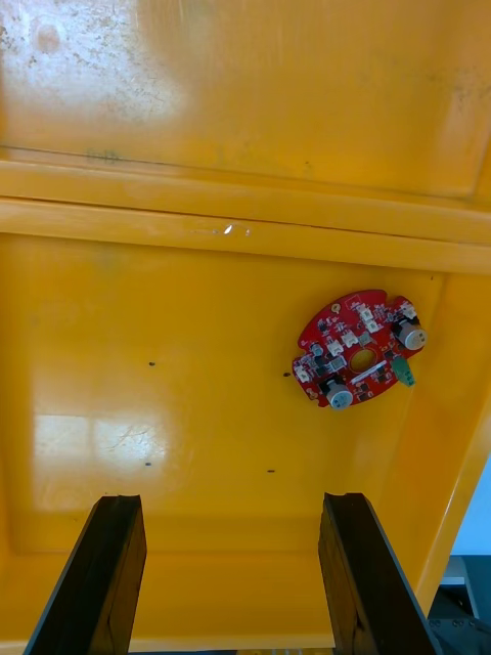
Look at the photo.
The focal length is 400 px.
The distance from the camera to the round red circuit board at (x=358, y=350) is 27 cm.
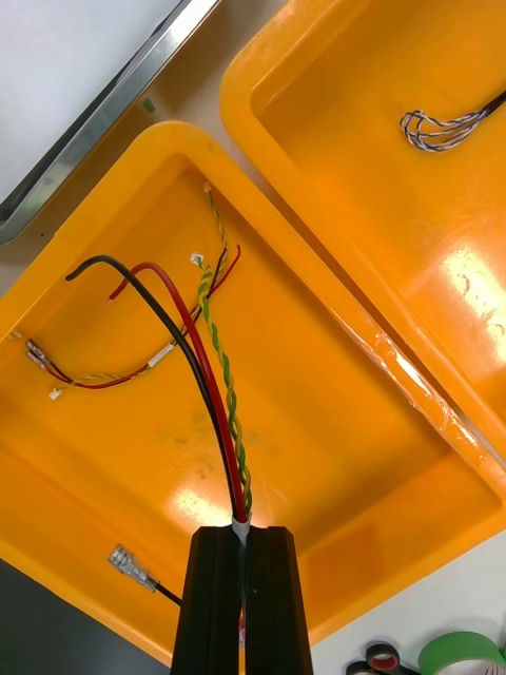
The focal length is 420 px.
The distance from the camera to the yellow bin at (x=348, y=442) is 34 cm.
